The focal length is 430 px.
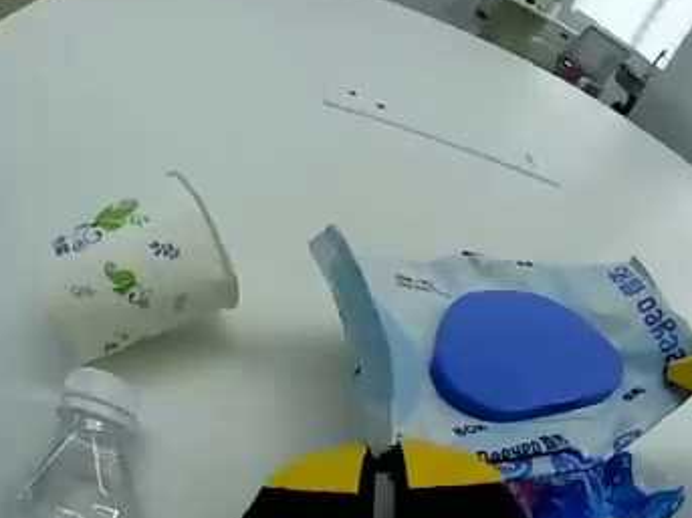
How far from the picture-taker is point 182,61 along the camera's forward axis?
37.8 cm

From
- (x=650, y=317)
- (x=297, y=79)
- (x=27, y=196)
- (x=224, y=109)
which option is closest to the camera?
(x=650, y=317)

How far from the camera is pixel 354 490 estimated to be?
85 millimetres

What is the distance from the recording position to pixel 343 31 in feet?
1.893

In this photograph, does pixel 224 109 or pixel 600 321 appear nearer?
pixel 600 321

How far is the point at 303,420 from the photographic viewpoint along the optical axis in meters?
0.193

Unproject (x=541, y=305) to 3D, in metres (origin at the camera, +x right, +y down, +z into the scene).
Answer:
(0.091, 0.022, 0.184)

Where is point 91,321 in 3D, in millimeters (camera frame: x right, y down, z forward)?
(-100, 24, 145)

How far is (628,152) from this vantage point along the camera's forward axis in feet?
2.393

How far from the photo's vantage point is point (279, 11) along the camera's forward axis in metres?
0.561

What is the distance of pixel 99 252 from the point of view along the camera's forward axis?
0.149m

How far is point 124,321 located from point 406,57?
56.1cm

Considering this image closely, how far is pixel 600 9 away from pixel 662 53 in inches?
46.62

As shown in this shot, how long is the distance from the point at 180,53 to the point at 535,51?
2894 millimetres

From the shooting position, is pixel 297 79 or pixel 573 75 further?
pixel 573 75

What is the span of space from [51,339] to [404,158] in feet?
1.036

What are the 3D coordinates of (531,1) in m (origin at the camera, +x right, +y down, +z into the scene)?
(1.495, -2.159, 2.816)

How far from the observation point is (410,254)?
29.2cm

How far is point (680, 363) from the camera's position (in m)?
0.163

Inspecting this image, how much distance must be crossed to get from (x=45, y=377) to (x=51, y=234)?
0.091 m

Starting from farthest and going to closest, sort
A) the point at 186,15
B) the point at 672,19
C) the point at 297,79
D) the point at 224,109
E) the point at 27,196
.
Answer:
the point at 672,19
the point at 186,15
the point at 297,79
the point at 224,109
the point at 27,196

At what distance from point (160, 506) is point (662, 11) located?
12.822 ft

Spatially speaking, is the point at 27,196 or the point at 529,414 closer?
the point at 529,414
